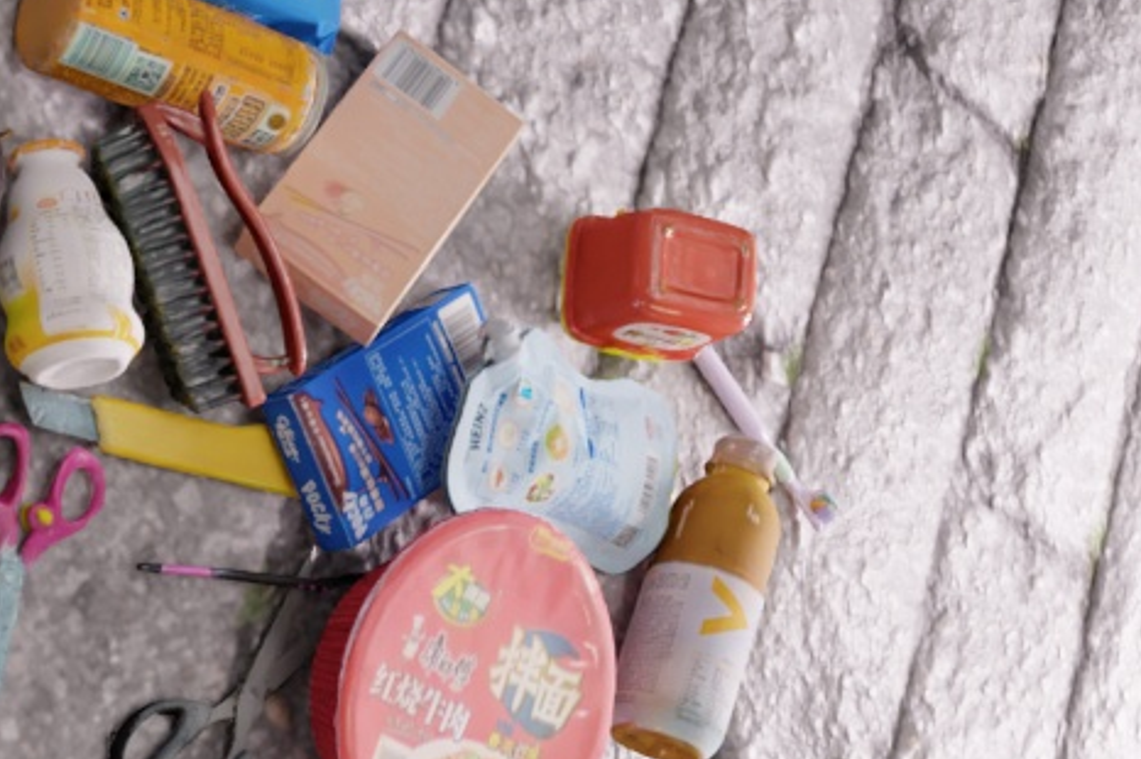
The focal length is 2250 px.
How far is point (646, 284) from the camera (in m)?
1.195
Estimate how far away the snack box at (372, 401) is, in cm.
114.8
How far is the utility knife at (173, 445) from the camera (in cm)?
108.0
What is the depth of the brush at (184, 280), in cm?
105.3
